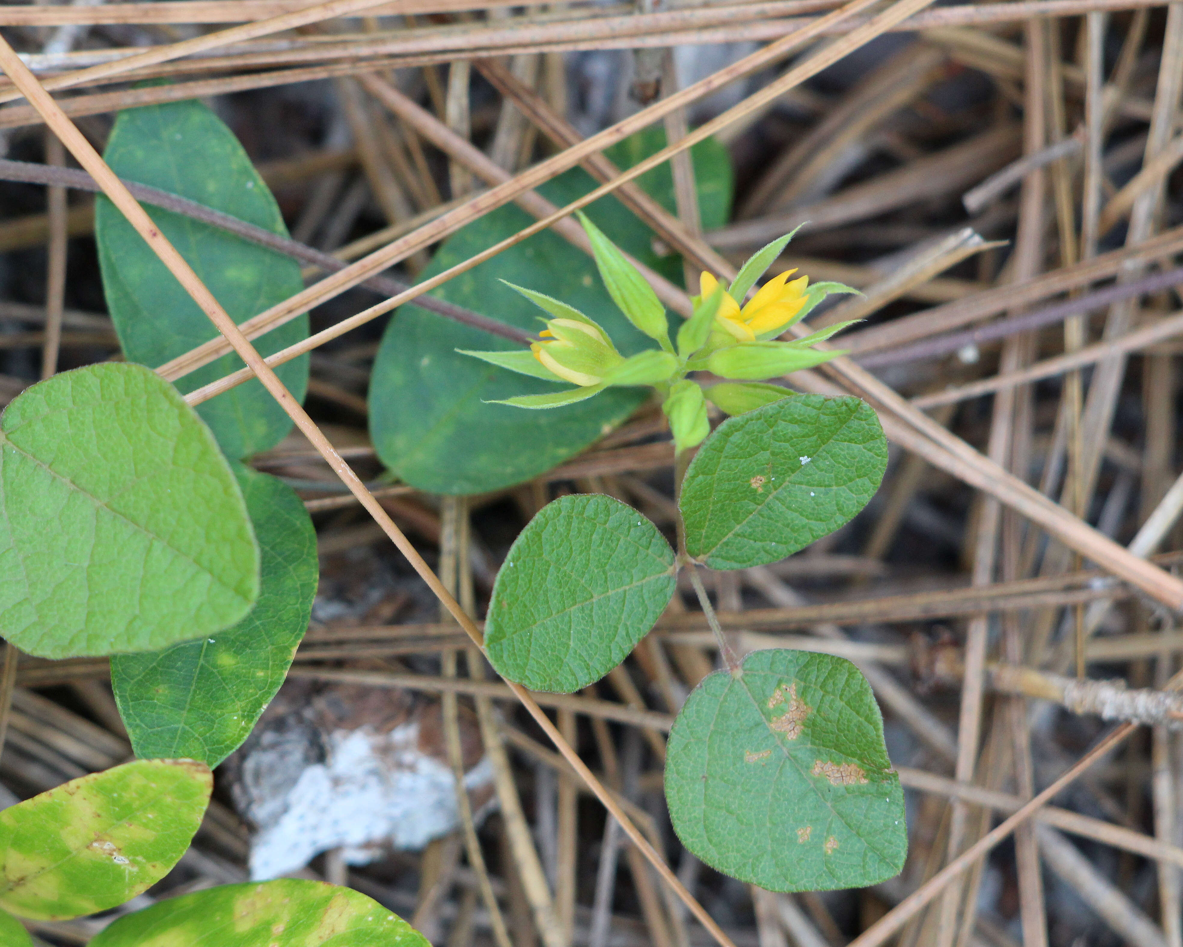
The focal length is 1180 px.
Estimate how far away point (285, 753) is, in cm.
13.0
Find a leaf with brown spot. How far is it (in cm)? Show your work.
Location: (795, 780)
Edge pixels: (705, 678), (875, 882)
Apparent span = √((875 - 705)² + (882 - 678)²) = 266 px
Actual span ≈ 2.3 cm
Depth = focal length × actual span / apparent span = 1180 × 2.3 / 266 = 10.2 cm
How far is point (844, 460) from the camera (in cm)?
10.3
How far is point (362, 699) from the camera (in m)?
0.134
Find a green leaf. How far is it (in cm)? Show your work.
Location: (461, 388)
Edge pixels: (398, 473), (703, 143)
Apparent span = √((703 - 398)² + (473 - 143)²) = 449 px
Actual span ≈ 4.9 cm
Depth = focal length × actual span / apparent span = 1180 × 4.9 / 449 = 12.9 cm
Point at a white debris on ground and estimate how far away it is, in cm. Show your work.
Location: (351, 775)
Edge pixels: (236, 794), (484, 757)
Apparent span = √((484 - 236)² + (794 - 757)²) = 251 px
Actual span ≈ 2.8 cm
Depth = focal length × actual span / apparent span = 1180 × 2.8 / 251 = 13.2 cm
